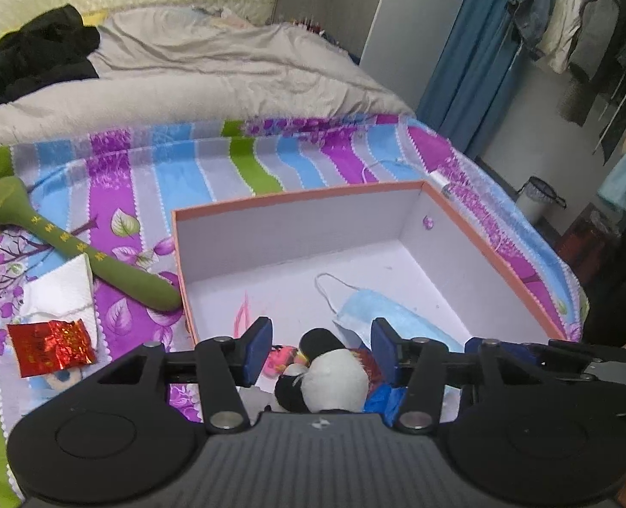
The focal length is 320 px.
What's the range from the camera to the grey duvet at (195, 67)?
68.8 centimeters
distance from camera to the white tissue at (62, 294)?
29.3 centimeters
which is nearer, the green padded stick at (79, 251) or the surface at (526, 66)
The green padded stick at (79, 251)
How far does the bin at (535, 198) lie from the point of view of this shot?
160.9 centimeters
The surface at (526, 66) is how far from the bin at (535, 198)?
90.6 centimeters
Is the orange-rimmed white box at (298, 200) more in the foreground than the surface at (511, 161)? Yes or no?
Yes
